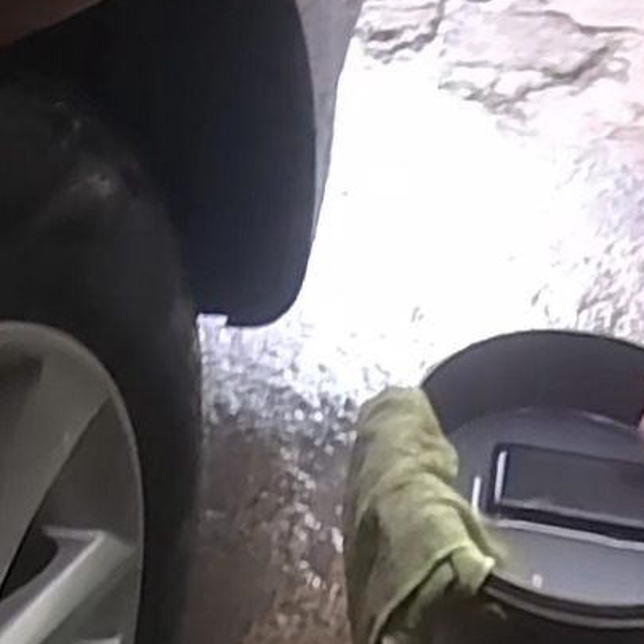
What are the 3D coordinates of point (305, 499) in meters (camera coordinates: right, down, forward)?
(-0.017, 0.157, 0.929)

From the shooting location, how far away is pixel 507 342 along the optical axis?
0.721 meters

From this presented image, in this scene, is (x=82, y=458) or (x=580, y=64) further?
(x=580, y=64)

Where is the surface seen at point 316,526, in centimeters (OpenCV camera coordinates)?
(-0.7, 17.6, 90.6)

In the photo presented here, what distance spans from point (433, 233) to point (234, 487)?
0.439 m

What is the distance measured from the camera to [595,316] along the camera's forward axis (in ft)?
3.617

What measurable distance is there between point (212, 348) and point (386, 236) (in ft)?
0.904

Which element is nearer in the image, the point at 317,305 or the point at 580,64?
the point at 317,305

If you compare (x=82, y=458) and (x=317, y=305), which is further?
(x=317, y=305)

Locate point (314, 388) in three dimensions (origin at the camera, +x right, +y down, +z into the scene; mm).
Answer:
(-9, 65, 1028)

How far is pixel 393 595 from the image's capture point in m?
0.610

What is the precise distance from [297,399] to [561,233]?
1.348 ft

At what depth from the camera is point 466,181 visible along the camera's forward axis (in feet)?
4.229

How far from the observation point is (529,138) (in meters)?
1.356

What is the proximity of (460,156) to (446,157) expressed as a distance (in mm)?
22

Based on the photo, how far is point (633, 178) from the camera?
1.292 meters

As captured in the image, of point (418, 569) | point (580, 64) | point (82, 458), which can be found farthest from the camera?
point (580, 64)

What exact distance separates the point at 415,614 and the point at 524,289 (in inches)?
23.71

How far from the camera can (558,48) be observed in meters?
1.703

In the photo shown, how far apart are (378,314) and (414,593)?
0.536 meters

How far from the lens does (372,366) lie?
41.90 inches

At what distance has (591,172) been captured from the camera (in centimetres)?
130.3

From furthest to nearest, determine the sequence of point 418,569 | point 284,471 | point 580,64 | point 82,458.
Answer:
1. point 580,64
2. point 284,471
3. point 418,569
4. point 82,458
